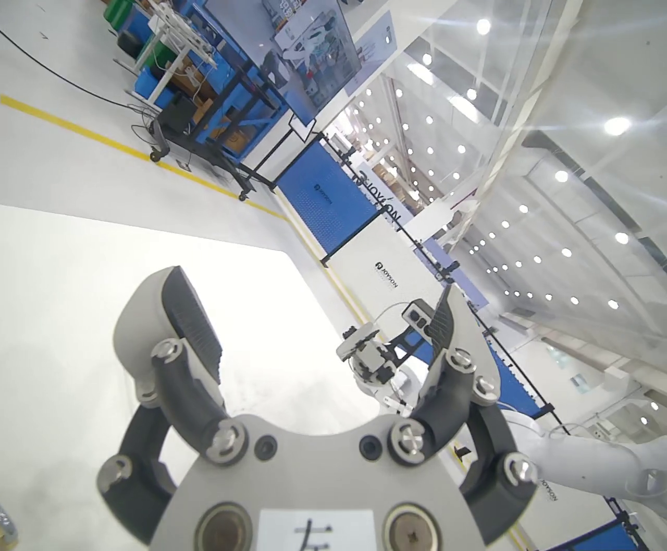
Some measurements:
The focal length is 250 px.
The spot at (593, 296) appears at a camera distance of 442.1 cm.
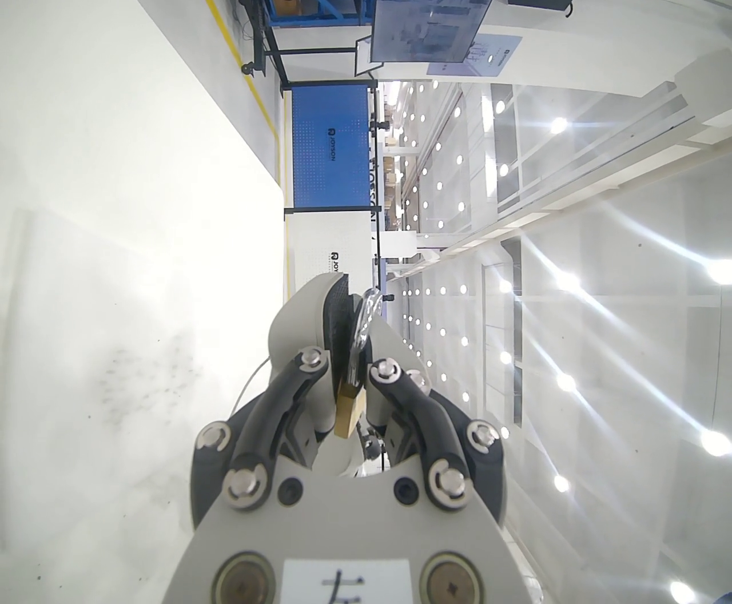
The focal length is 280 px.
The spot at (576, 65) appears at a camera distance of 259.5 cm.
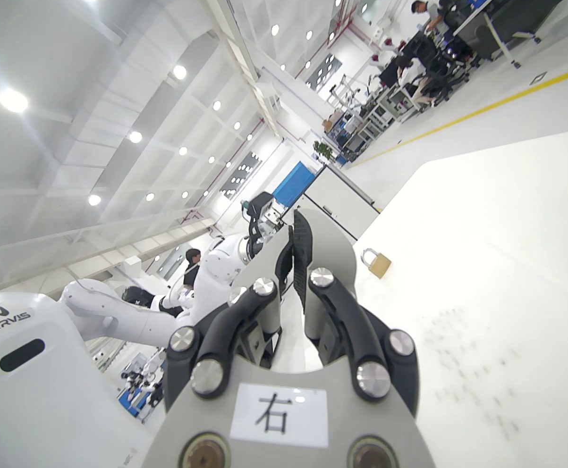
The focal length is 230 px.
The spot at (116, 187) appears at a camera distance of 381.1 cm.
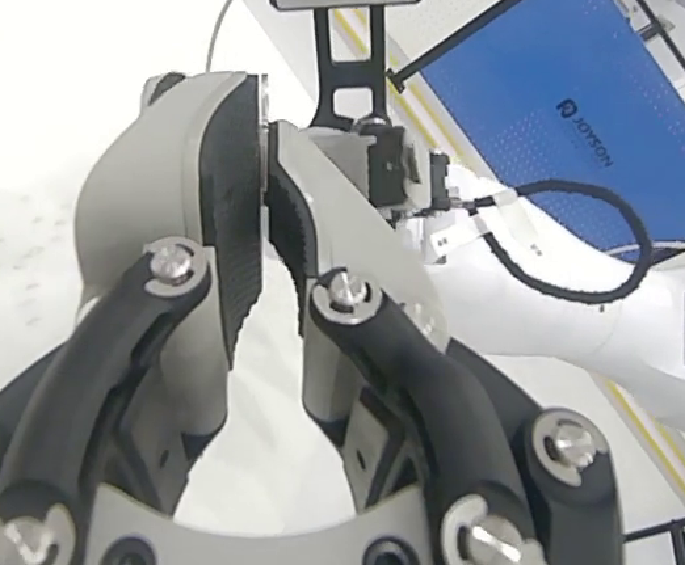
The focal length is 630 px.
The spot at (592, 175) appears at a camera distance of 322.0 cm.
